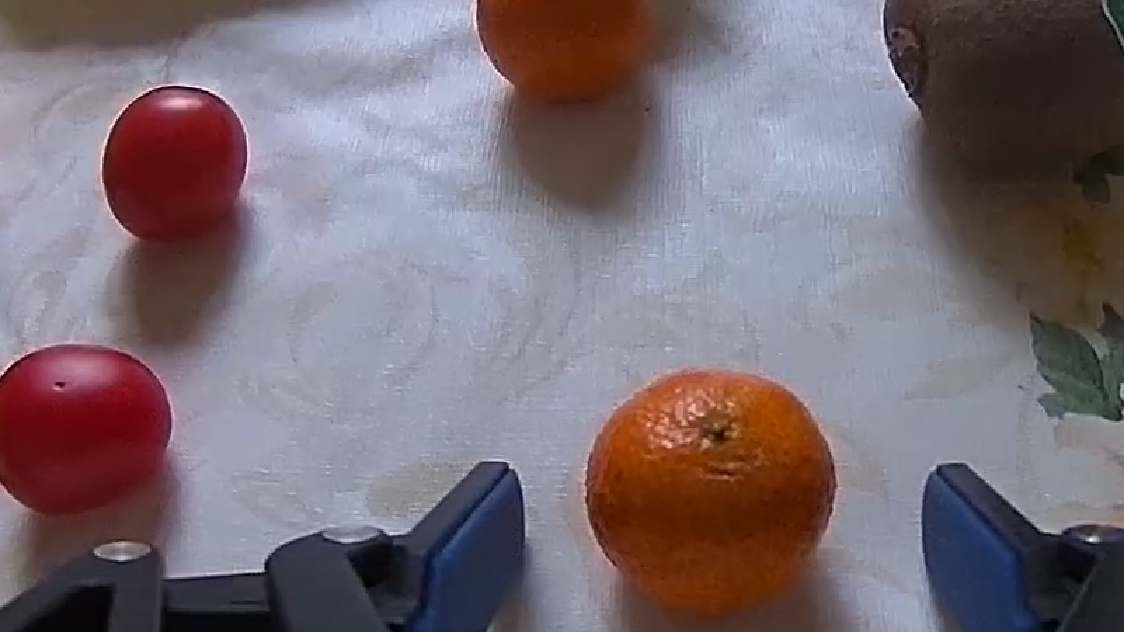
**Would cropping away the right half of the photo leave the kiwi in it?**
no

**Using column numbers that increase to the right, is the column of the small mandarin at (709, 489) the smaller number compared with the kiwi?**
yes

